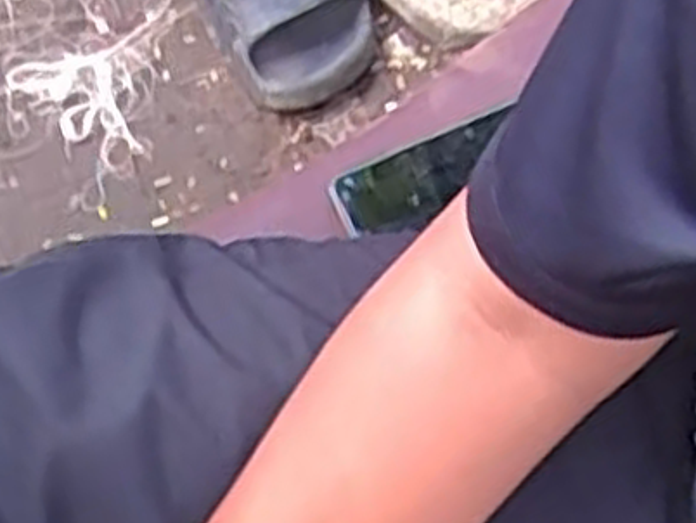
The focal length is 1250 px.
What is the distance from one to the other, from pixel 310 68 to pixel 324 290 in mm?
356

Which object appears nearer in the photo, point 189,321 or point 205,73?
point 189,321

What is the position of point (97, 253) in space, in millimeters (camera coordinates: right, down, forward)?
(-108, -3, 535)

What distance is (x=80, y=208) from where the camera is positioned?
823 millimetres

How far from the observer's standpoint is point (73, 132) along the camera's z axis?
85.2cm

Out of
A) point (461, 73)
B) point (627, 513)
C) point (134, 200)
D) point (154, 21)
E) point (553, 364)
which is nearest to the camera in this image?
point (553, 364)

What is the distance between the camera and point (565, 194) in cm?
38.1

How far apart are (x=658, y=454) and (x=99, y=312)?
0.232m

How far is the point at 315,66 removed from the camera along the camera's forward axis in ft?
2.777

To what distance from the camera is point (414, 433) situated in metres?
0.441

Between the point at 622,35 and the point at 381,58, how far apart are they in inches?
21.35

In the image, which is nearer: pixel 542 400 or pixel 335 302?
pixel 542 400

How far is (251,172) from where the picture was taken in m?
0.833

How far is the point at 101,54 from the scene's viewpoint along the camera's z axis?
0.892 m

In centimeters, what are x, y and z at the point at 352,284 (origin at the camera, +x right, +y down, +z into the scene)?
(0.2, 0.9, 52.0)

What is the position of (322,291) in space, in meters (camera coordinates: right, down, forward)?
(-0.011, 0.012, 0.520)

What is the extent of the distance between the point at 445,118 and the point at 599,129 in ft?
1.144

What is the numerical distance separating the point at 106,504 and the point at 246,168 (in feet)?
1.250

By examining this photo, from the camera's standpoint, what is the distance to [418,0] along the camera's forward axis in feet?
2.930

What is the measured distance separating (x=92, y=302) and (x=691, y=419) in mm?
246

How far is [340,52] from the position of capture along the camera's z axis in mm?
852

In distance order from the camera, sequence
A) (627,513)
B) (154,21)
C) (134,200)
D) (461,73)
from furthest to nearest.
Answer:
1. (154,21)
2. (134,200)
3. (461,73)
4. (627,513)
